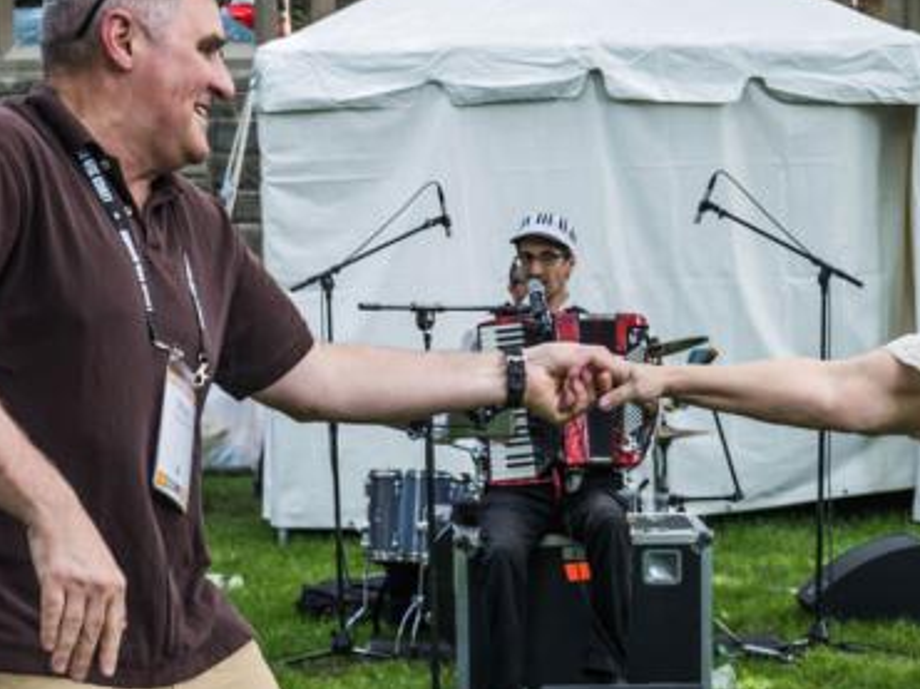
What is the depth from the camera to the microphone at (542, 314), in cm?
970.3
